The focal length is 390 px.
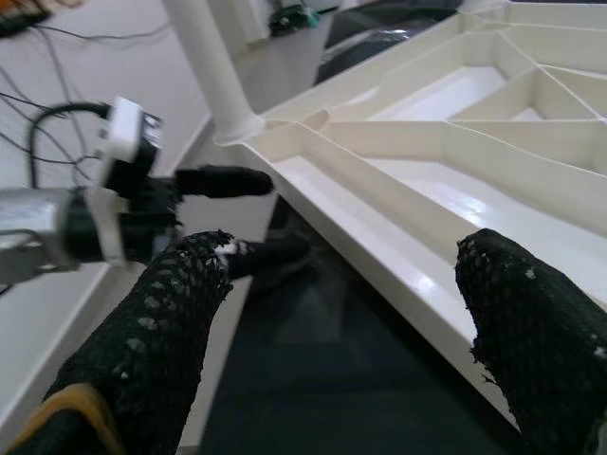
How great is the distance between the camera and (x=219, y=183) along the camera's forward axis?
0.299 m

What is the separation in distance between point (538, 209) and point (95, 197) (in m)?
0.260

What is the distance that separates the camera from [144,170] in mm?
217

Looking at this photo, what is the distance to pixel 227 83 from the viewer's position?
342mm

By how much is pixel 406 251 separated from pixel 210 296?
0.510ft

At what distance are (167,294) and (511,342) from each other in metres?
0.068

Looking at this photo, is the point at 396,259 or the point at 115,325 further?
the point at 396,259

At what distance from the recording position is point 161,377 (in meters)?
0.064

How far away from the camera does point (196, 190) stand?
0.294 m

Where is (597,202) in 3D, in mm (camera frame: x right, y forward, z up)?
(151, 196, 11)

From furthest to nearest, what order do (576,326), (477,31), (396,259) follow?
(477,31)
(396,259)
(576,326)

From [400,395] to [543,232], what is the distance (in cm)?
11.9

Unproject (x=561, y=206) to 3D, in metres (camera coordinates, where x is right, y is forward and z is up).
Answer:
(0.144, 0.214, 0.009)

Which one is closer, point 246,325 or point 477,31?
point 246,325

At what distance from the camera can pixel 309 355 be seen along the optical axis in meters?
0.210

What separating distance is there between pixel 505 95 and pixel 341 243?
167 mm

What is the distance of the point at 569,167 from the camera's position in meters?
0.203

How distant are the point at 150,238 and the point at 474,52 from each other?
13.66 inches

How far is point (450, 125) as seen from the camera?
10.35 inches

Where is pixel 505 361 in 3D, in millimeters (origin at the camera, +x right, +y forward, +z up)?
(41, 78, -28)

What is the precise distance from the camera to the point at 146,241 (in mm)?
246

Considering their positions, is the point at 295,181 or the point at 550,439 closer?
the point at 550,439

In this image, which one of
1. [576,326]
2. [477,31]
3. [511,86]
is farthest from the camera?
[477,31]
